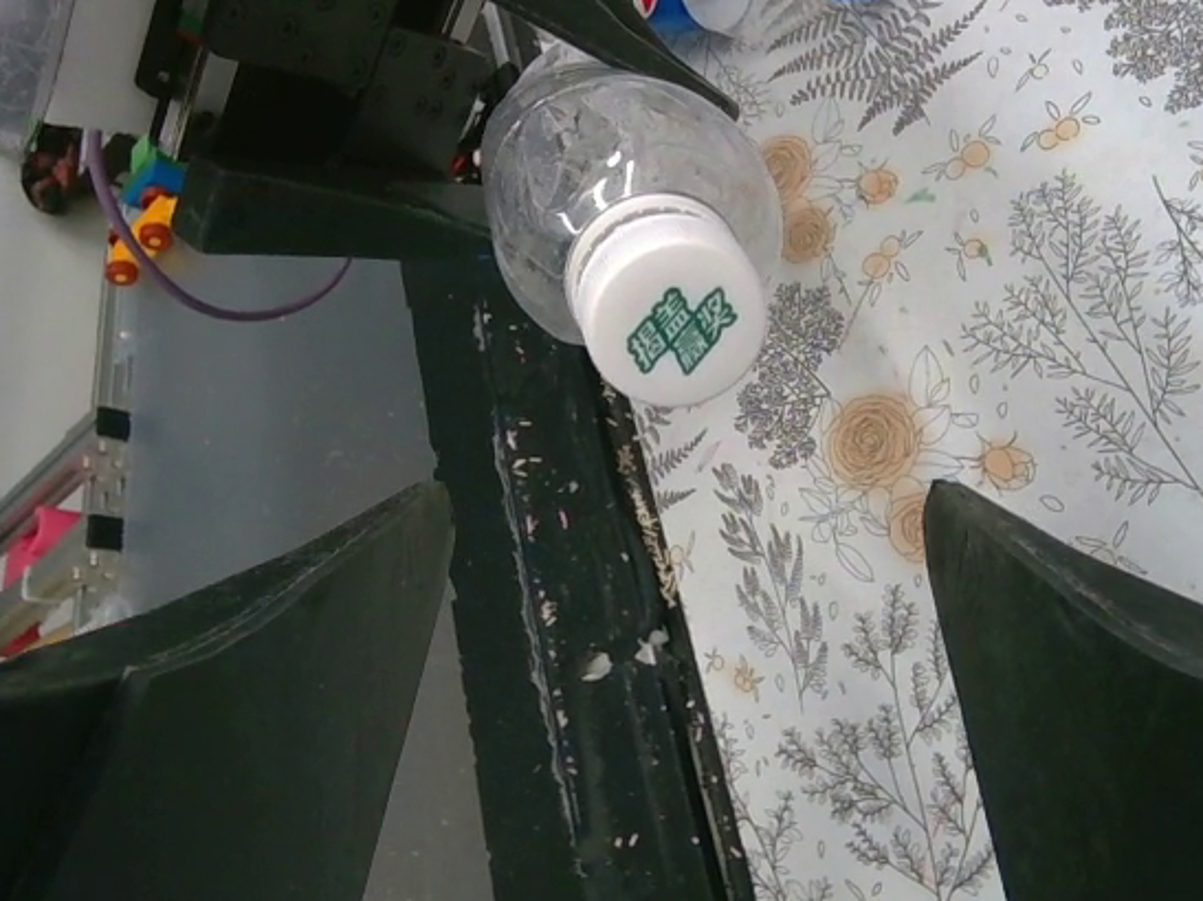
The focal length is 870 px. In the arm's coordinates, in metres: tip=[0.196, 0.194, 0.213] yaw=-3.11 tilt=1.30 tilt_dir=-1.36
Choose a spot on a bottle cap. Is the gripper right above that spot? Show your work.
Bottle cap: pixel (667, 304)
Going straight down, the gripper lands at: (1005, 615)
Gap right in the image ≈ 0.013 m, ignoring height (the point only appears left of the landing spot because of the viewpoint)
Gap up in the image ≈ 0.024 m
Image right, in the arm's axes = (cos(yaw), sin(yaw)) = (cos(-3.11), sin(-3.11)) = (-1.000, -0.032)
Image up, in the arm's axes = (-sin(yaw), cos(yaw)) = (0.032, -1.000)
Move = gap right × image right + gap up × image up = 0.013 × (-1.000, -0.032) + 0.024 × (0.032, -1.000) = (-0.012, -0.024) m
New position = tip + move = (0.196, 0.194) + (-0.012, -0.024) = (0.184, 0.170) m
Distance to move = √((-0.012)² + (-0.024)²) = 0.027 m
Lined up (within 0.02 m)? 0.027 ≥ 0.02, so no
